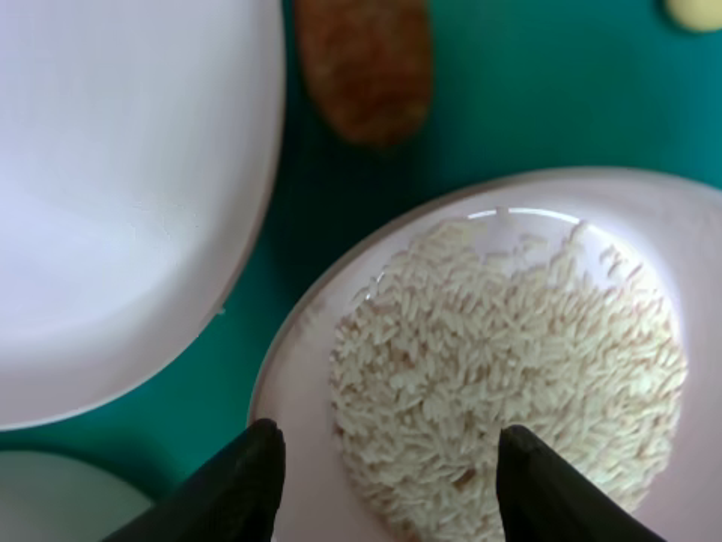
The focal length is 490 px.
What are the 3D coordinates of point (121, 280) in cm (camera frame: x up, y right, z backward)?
(-0.3, -6.5, -13.6)

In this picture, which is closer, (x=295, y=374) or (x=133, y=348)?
(x=295, y=374)

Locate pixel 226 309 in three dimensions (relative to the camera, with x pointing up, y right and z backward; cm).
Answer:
(-1.1, -3.8, -14.1)

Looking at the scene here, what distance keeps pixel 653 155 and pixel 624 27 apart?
31 mm

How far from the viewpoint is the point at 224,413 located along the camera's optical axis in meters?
0.154

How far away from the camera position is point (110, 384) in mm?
136

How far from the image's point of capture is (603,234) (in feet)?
0.364

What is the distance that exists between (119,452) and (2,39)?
121 millimetres

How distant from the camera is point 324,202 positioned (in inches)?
4.99

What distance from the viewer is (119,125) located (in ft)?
0.400

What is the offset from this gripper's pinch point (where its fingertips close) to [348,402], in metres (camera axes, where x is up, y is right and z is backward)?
(0.004, -0.008, -0.018)

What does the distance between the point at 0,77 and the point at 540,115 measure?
0.129 m

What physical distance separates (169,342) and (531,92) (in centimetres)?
11.2

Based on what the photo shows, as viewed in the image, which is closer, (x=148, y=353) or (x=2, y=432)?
(x=148, y=353)

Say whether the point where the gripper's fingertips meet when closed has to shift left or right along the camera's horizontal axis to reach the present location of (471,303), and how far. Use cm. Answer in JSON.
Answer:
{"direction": "right", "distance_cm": 2.0}

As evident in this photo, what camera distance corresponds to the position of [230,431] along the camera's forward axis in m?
0.156

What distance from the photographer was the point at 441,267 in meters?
0.109

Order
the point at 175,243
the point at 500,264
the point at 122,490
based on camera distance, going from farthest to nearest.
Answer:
the point at 122,490 → the point at 175,243 → the point at 500,264

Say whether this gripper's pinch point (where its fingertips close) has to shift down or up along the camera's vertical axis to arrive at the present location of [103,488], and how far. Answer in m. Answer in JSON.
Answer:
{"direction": "down", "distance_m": 0.035}

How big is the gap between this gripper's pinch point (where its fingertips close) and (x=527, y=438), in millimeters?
27

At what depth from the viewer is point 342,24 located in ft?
0.284

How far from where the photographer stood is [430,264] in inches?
4.31

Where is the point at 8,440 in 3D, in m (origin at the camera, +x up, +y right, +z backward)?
(-0.055, -0.115, -0.166)

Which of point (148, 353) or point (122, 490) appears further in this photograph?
point (122, 490)

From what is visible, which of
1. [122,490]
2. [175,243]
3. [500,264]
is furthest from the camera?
[122,490]

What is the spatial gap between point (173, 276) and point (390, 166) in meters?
0.064

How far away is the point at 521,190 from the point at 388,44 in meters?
0.043
